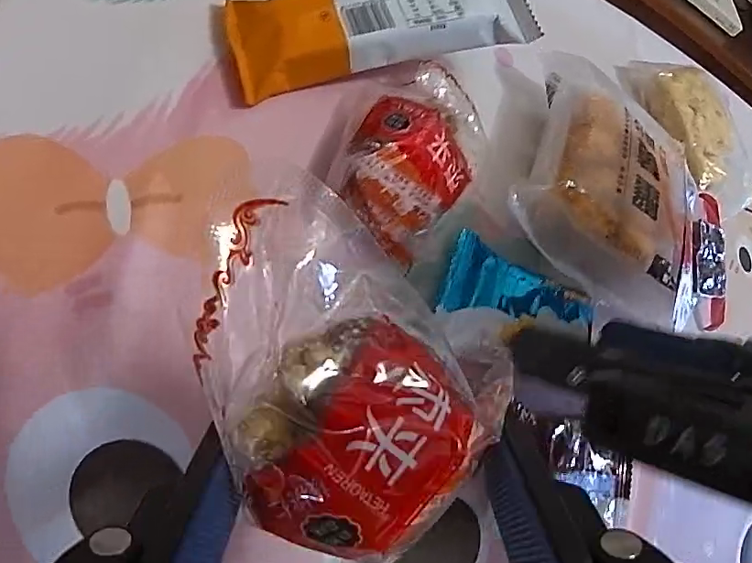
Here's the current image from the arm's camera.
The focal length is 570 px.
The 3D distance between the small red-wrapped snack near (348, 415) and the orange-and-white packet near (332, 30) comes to 16.7 centimeters.
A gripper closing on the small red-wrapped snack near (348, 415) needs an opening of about 6.0 centimeters.
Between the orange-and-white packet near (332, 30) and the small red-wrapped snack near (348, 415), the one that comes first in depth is the small red-wrapped snack.
